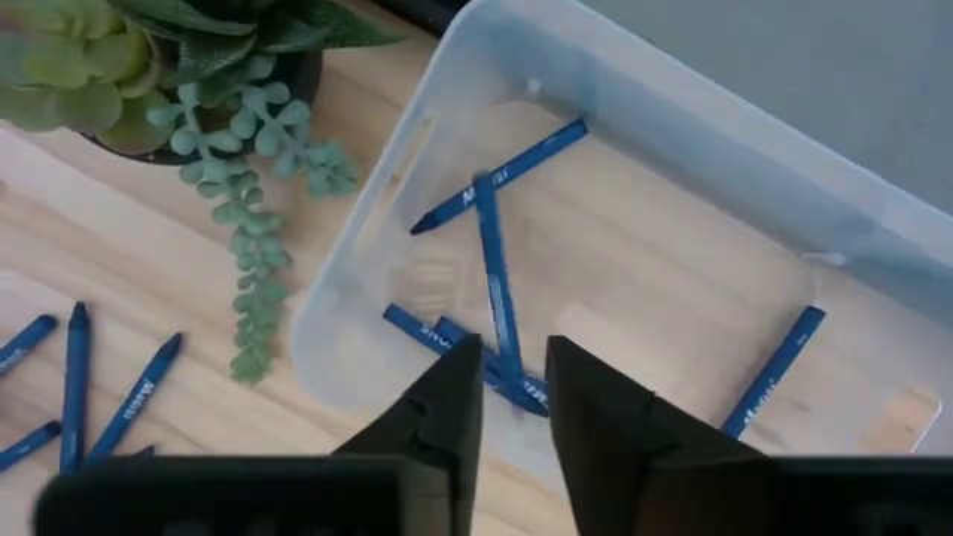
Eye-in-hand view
- Should the gripper go up or down in the onboard camera view so it's aimed squarely at the blue pen at (574, 131)?
- up
- Ignoring left-right and up-down, how far ahead of the fingers along the tool axis is the blue crayon at (27, 340) (centimeters)?
- about 10.8 cm
- how far left or right do the fingers have to go to be in line with the blue crayon at (27, 340)
Give it in centimeters.
- left: 22.5 cm
- Looking at the image, is the blue pen at (574, 131) situated on the gripper's left or right?
- right
